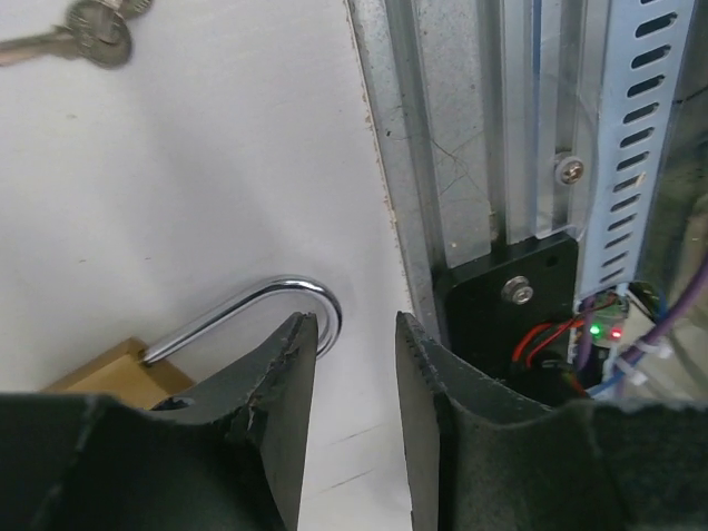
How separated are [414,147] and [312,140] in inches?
1.50

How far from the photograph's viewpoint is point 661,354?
27.0cm

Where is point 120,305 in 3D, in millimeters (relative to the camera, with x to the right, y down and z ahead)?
(-82, 14, 152)

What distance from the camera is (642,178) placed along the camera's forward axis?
200mm

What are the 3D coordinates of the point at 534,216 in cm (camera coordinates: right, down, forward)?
(7.9, -2.1, 19.1)

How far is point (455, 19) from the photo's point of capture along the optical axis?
0.448 ft

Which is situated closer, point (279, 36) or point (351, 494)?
point (279, 36)

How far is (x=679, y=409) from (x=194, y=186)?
13.4 centimetres

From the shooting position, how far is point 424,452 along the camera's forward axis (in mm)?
82

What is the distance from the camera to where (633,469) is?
3.0cm

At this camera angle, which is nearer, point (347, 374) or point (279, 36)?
point (279, 36)

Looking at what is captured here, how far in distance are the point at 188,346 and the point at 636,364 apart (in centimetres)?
27.6

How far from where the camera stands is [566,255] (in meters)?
0.204

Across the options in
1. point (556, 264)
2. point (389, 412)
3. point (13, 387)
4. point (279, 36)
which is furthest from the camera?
point (389, 412)

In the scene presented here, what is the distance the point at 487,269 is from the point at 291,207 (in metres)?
0.094

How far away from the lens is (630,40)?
0.158 metres

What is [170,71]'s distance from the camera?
0.390ft

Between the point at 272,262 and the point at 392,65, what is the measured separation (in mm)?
79

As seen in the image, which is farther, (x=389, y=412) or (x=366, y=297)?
(x=389, y=412)

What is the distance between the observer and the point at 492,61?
14.8cm

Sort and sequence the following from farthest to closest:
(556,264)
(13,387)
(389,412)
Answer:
(389,412) > (556,264) > (13,387)

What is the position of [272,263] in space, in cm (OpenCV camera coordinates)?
(-3.0, -0.1, 16.1)

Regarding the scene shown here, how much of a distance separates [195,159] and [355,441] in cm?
17.4
